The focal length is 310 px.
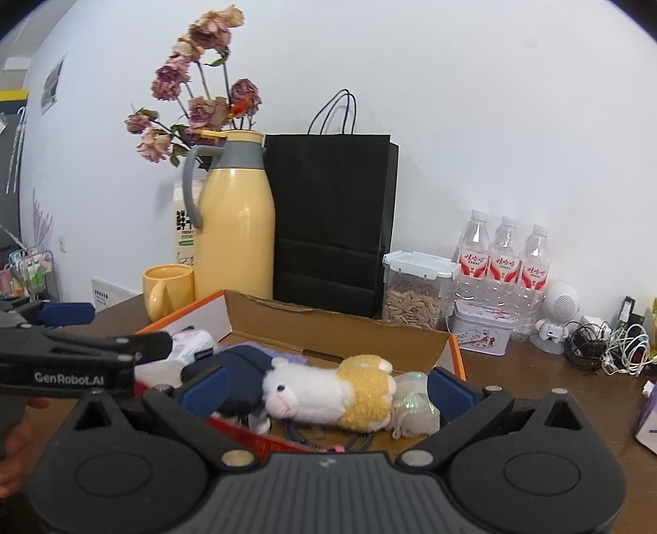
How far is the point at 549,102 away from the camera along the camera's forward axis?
0.395m

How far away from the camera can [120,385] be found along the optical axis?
12.1 centimetres

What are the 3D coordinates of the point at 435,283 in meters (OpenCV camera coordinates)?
(0.168, -0.020, 0.462)

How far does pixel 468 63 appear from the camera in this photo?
432mm

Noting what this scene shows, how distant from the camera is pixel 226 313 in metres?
0.440

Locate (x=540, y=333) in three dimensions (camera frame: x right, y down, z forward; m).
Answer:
(0.427, 0.074, 0.505)

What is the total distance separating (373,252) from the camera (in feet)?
1.663

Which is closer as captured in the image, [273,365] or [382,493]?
[382,493]

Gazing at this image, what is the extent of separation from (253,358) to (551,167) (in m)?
0.620

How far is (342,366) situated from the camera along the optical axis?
286 mm

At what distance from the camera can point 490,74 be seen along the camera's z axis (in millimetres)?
425

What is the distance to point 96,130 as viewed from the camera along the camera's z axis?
2.779 feet

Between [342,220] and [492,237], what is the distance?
0.294m

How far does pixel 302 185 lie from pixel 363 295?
228mm

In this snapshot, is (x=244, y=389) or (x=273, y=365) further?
(x=273, y=365)

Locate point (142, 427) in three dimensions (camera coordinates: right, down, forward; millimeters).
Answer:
(-57, 40, 74)

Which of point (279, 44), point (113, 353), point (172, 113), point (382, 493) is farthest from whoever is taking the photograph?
point (172, 113)

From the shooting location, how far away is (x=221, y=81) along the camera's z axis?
2.036 ft

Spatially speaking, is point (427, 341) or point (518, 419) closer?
point (518, 419)

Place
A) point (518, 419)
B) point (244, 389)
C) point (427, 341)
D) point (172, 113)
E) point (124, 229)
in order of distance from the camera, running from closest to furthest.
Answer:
point (518, 419) < point (244, 389) < point (427, 341) < point (172, 113) < point (124, 229)

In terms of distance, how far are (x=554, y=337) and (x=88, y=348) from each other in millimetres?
682

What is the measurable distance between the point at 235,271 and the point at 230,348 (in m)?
0.177

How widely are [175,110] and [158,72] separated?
0.387 metres
